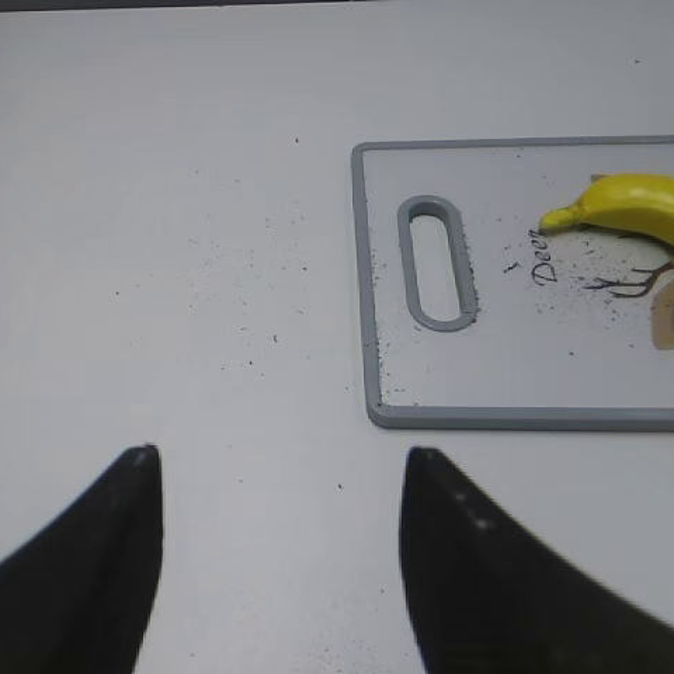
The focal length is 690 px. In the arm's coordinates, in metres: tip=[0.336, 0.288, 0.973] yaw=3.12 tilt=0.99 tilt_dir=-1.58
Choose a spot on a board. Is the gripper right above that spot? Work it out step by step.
Board: pixel (378, 281)
Where the gripper would land: below the picture
Error right in the picture ≈ 0.062 m
Error up in the picture ≈ 0.222 m
Picture right, in the arm's axes = (cos(yaw), sin(yaw)) = (cos(3.12), sin(3.12)) = (-1.000, 0.022)
Picture up, in the arm's axes = (-sin(yaw), cos(yaw)) = (-0.022, -1.000)
Move = error right * picture right + error up * picture up = 0.062 * (-1.000, 0.022) + 0.222 * (-0.022, -1.000) = (-0.067, -0.221) m
Target = tip + move = (0.336, 0.288) + (-0.067, -0.221) = (0.269, 0.067) m
Distance to move = sqrt((-0.067)^2 + (-0.221)^2) = 0.231 m
Lined up (within 0.02 m)? 0.231 >= 0.02, so no
